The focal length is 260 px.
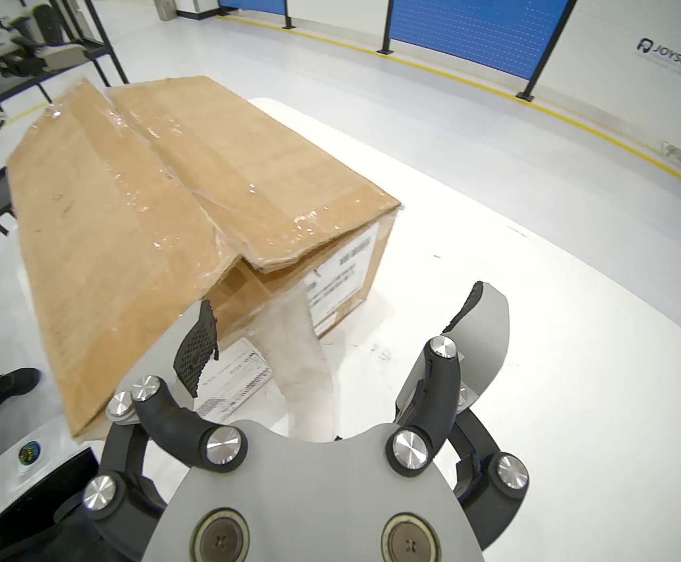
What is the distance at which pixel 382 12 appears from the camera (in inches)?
89.74

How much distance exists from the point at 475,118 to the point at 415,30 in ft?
3.979

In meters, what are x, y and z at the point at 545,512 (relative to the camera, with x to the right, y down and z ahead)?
(0.210, 0.226, 0.209)

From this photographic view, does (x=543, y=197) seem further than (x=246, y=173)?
Yes

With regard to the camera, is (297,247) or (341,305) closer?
(297,247)

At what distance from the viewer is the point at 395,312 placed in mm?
316

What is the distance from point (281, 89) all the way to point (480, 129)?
158.7cm

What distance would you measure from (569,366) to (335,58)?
3.027m

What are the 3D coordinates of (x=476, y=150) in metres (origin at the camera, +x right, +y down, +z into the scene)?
(0.991, -0.793, 1.604)

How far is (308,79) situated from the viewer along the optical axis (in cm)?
215.6

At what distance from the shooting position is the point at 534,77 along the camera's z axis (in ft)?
6.063

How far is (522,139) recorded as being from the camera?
1.657 meters

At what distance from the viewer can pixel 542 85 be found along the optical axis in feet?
6.087

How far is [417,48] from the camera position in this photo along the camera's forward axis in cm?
229.5

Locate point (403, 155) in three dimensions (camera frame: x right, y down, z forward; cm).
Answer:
(49.1, -73.4, 159.2)

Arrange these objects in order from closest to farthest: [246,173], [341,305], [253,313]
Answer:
[253,313] → [246,173] → [341,305]

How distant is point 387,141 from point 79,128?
1.726 m

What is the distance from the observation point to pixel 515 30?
1.741 m

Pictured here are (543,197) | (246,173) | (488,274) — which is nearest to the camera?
(246,173)

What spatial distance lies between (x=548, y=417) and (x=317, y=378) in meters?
0.255

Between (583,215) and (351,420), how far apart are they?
6.023ft

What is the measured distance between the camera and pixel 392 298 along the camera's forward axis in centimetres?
32.6

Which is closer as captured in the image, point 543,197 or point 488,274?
point 488,274
